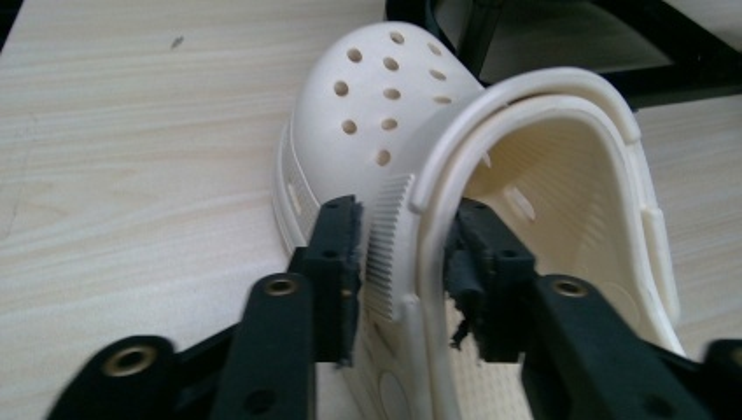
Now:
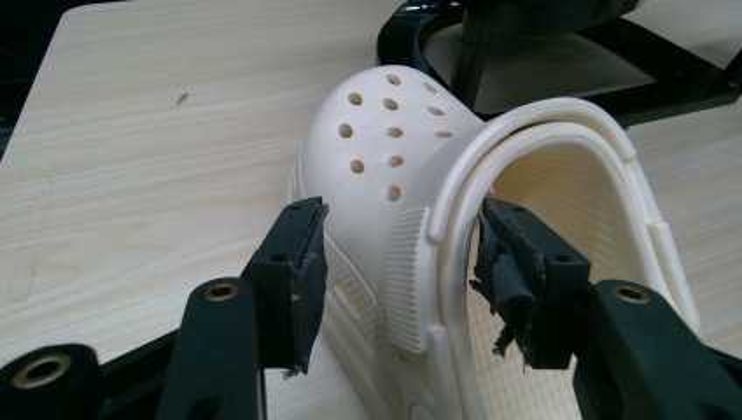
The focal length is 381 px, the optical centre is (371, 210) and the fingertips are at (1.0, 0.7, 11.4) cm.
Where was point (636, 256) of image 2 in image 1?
[625, 242]
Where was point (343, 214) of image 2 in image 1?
[332, 175]
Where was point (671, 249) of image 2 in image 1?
[661, 237]
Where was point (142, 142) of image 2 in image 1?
[133, 86]
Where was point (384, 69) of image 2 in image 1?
[388, 25]
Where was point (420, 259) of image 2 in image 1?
[401, 228]
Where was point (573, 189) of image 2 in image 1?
[568, 168]
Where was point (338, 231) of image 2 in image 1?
[324, 193]
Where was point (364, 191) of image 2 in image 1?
[354, 153]
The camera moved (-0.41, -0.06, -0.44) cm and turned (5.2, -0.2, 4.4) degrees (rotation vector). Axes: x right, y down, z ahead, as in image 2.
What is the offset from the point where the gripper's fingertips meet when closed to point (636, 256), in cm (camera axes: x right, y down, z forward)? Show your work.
In image 1: (625, 242)
Lens distortion: small
Corrected for the turn = (625, 242) rotated by (-5.2, 0.2, -4.4) degrees = (632, 257)
Disparity in x = 632 - 636 = -4 px, too small to triangulate
Depth by eye ≈ 12.7 cm
Right of the camera = (x - centre x) × depth / focal length = (636 - 371) × 12.7 / 381 = 8.8 cm
Down from the camera = (y - centre y) × depth / focal length = (256 - 210) × 12.7 / 381 = 1.5 cm
Offset = (right, down, depth) - fingertips = (8.8, 1.5, 12.7) - (1.0, 0.7, 11.4) = (7.8, 0.8, 1.3) cm
Between the fingers? no
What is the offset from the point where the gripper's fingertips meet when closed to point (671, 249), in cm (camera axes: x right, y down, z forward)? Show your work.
In image 1: (661, 237)
Lens distortion: small
Corrected for the turn = (661, 237) rotated by (-5.2, 0.2, -4.4) degrees = (668, 249)
Disparity in x = 668 - 671 = -3 px, too small to triangulate
Depth by eye ≈ 12.6 cm
Right of the camera = (x - centre x) × depth / focal length = (671 - 371) × 12.6 / 381 = 9.9 cm
Down from the camera = (y - centre y) × depth / focal length = (249 - 210) × 12.6 / 381 = 1.3 cm
Offset = (right, down, depth) - fingertips = (9.9, 1.3, 12.6) - (1.0, 0.7, 11.4) = (8.9, 0.6, 1.2) cm
Between the fingers? no
